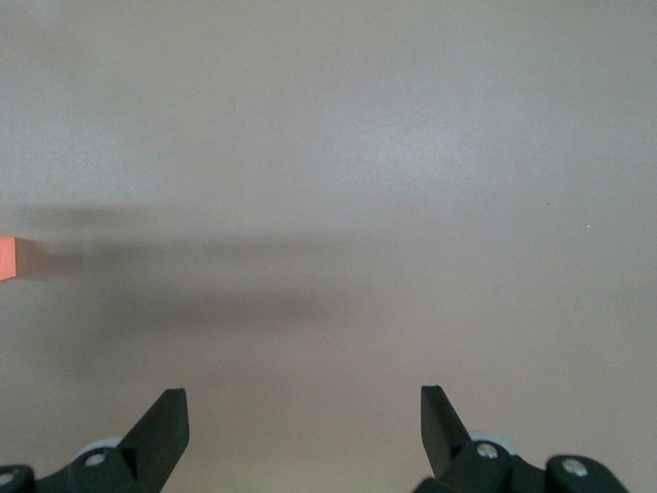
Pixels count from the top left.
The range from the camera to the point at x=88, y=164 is 23.3 inches.
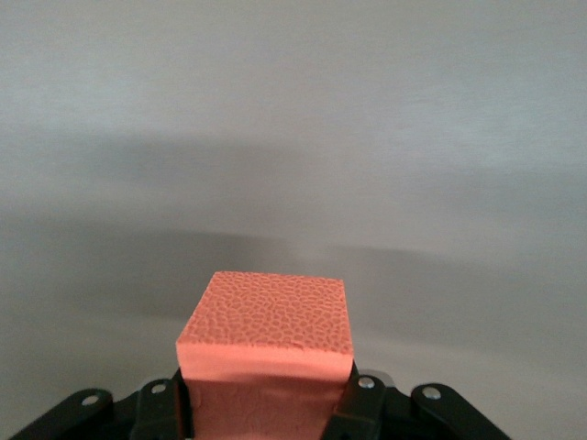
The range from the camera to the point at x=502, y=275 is 10.6 inches.
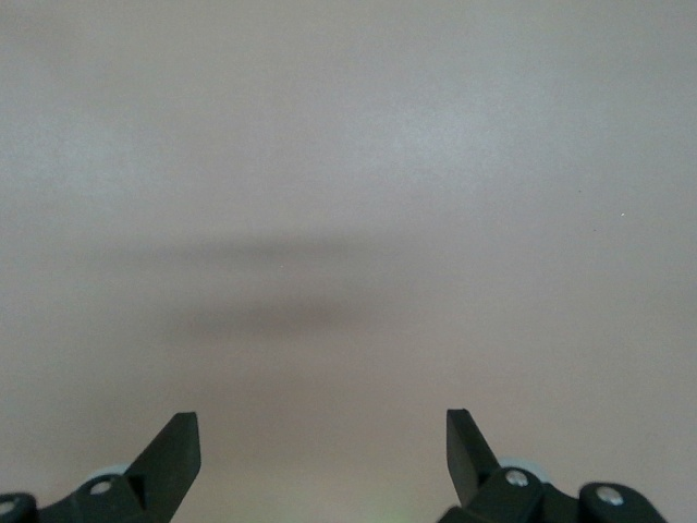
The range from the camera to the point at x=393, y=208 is 22.5 inches.
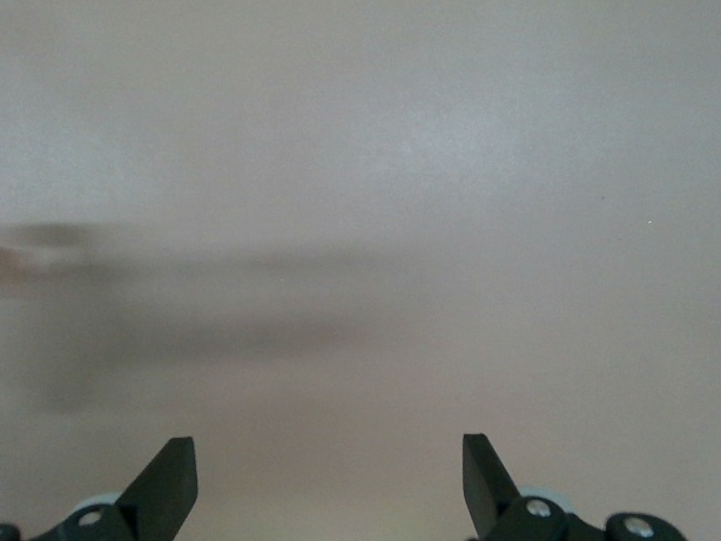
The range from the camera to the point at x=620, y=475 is 24.2 inches.
